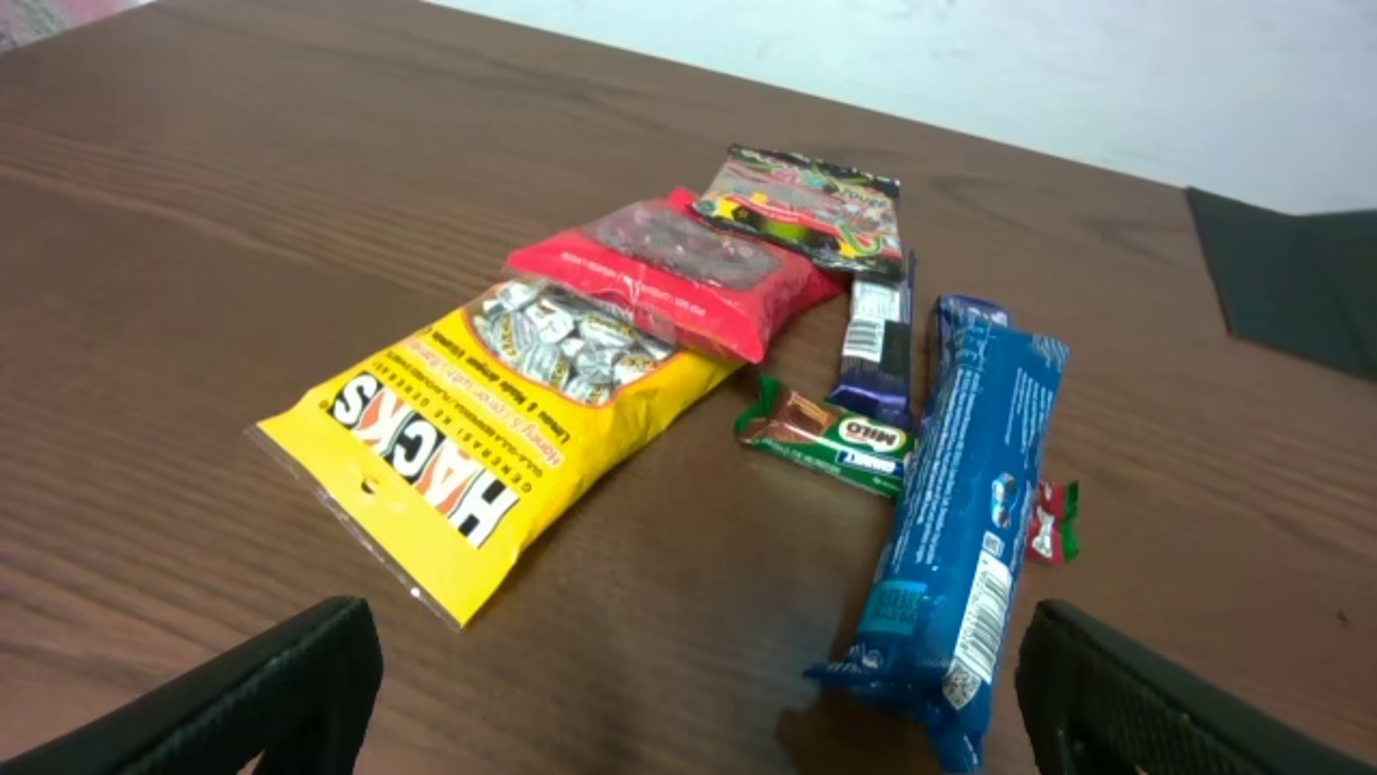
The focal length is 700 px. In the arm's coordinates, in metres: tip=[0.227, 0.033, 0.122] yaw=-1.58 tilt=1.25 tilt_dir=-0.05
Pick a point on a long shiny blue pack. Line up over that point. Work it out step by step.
Long shiny blue pack: pixel (919, 664)
Going straight down, the gripper lands: below the image
Offset right in the image: about 0.080 m
Offset up in the image: about 0.043 m
Image right, in the arm's axes = (cos(yaw), sin(yaw)) = (cos(-1.58), sin(-1.58)) = (-0.009, -1.000)
Image up, in the arm's axes = (-sin(yaw), cos(yaw)) = (1.000, -0.009)
Move = offset right * image right + offset up * image up = 0.080 * (-0.009, -1.000) + 0.043 * (1.000, -0.009) = (0.042, -0.080) m
New position = tip + move = (0.227, 0.033) + (0.042, -0.080) = (0.269, -0.047) m
Distance to move = sqrt(0.042^2 + (-0.080)^2) = 0.090 m
Already lined up (within 0.02 m)? 0.090 >= 0.02, so no
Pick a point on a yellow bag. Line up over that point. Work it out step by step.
Yellow bag: pixel (452, 453)
Going straight down, the gripper lands: below the image
Offset right in the image: about -0.070 m
Offset up in the image: about 0.113 m
Image right, in the arm's axes = (cos(yaw), sin(yaw)) = (cos(-1.58), sin(-1.58)) = (-0.009, -1.000)
Image up, in the arm's axes = (-sin(yaw), cos(yaw)) = (1.000, -0.009)
Move = offset right * image right + offset up * image up = -0.070 * (-0.009, -1.000) + 0.113 * (1.000, -0.009) = (0.114, 0.069) m
New position = tip + move = (0.227, 0.033) + (0.114, 0.069) = (0.341, 0.102) m
Distance to move = sqrt(0.114^2 + 0.069^2) = 0.133 m
Already lined up (within 0.02 m)? 0.133 >= 0.02, so no
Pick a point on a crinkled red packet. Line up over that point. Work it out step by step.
Crinkled red packet: pixel (1055, 547)
Going straight down, the gripper lands: below the image
Offset right in the image: about 0.161 m
Offset up in the image: about 0.106 m
Image right, in the arm's axes = (cos(yaw), sin(yaw)) = (cos(-1.58), sin(-1.58)) = (-0.009, -1.000)
Image up, in the arm's axes = (-sin(yaw), cos(yaw)) = (1.000, -0.009)
Move = offset right * image right + offset up * image up = 0.161 * (-0.009, -1.000) + 0.106 * (1.000, -0.009) = (0.105, -0.162) m
New position = tip + move = (0.227, 0.033) + (0.105, -0.162) = (0.332, -0.129) m
Distance to move = sqrt(0.105^2 + (-0.162)^2) = 0.193 m
Already lined up (within 0.02 m)? 0.193 >= 0.02, so no
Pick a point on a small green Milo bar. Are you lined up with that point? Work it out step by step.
Small green Milo bar: pixel (853, 448)
Going straight down, the gripper lands: below the image
Offset right in the image: about 0.081 m
Offset up in the image: about 0.141 m
Image right, in the arm's axes = (cos(yaw), sin(yaw)) = (cos(-1.58), sin(-1.58)) = (-0.009, -1.000)
Image up, in the arm's axes = (-sin(yaw), cos(yaw)) = (1.000, -0.009)
Move = offset right * image right + offset up * image up = 0.081 * (-0.009, -1.000) + 0.141 * (1.000, -0.009) = (0.140, -0.082) m
New position = tip + move = (0.227, 0.033) + (0.140, -0.082) = (0.367, -0.049) m
Distance to move = sqrt(0.140^2 + (-0.082)^2) = 0.162 m
Lined up (within 0.02 m)? 0.162 >= 0.02, so no
